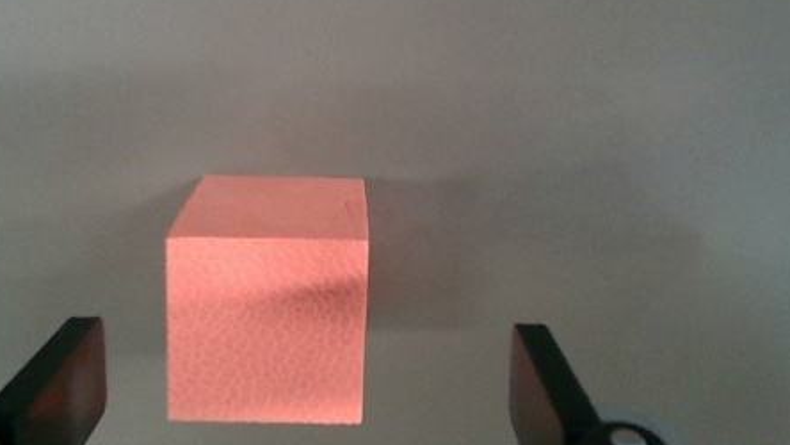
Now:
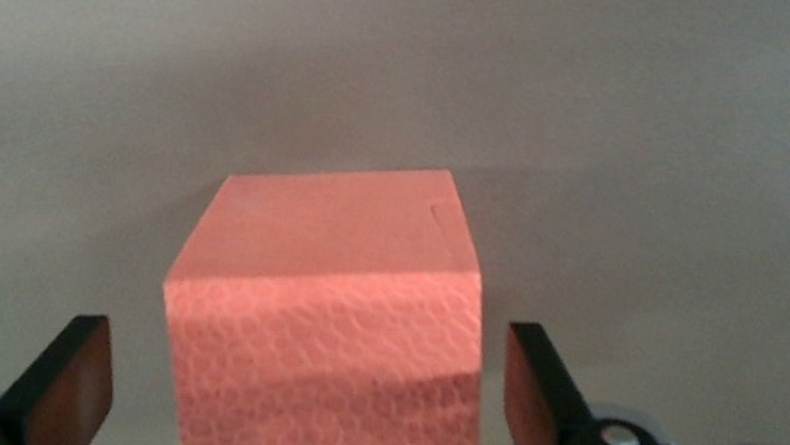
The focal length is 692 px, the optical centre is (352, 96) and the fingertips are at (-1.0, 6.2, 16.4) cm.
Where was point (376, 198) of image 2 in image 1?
[308, 195]
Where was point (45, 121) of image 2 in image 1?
[37, 128]
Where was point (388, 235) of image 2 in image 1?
[314, 217]
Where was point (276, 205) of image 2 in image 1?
[234, 197]
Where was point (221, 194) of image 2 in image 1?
[201, 187]
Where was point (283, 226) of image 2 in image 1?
[239, 211]
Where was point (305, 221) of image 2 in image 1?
[255, 208]
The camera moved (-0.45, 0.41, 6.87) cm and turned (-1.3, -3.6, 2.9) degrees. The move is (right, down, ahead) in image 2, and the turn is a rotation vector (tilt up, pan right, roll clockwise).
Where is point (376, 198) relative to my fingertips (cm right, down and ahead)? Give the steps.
In image 1: (308, 195)
Lens distortion: small
With the camera's turn undone = (308, 195) rotated by (1.3, 3.6, -2.9) degrees = (356, 180)
Parallax in x = 356 - 376 = -20 px
Pixels from centre = 356 - 352 = 4 px
Depth = (focal length × move right - pixels from centre × move ahead) / parallax = (692 × (-0.45) - 4 × 6.87) / (-20) = (-311.4 - 27.48) / (-20) = -338.88 / (-20) = 16.9 cm
Right of the camera = (x - centre x) × depth / focal length = (376 - 352) × 16.9 / 692 = 0.6 cm
Down from the camera = (y - centre y) × depth / focal length = (198 - 96) × 16.9 / 692 = 2.5 cm
From the fingertips = (right, down, depth) - fingertips = (0.6, 2.5, 16.9) - (-1.0, 6.2, 16.4) = (1.6, -3.7, 0.5) cm
Between the fingers? no
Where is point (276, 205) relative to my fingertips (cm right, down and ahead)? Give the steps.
In image 1: (234, 197)
Lens distortion: small
With the camera's turn undone = (234, 197) rotated by (1.3, 3.6, -2.9) degrees = (283, 185)
Parallax in y = 185 - 205 = -20 px
Pixels from centre = 185 - 96 = 89 px
Depth = (focal length × move down - pixels from centre × move ahead) / parallax = (692 × 0.41 - 89 × 6.87) / (-20) = (283.72 - 611.43) / (-20) = -327.71 / (-20) = 16.4 cm
Right of the camera = (x - centre x) × depth / focal length = (276 - 352) × 16.4 / 692 = -1.8 cm
Down from the camera = (y - centre y) × depth / focal length = (205 - 96) × 16.4 / 692 = 2.6 cm
From the fingertips = (right, down, depth) - fingertips = (-1.8, 2.6, 16.4) - (-1.0, 6.2, 16.4) = (-0.8, -3.6, 0.0) cm
Between the fingers? no
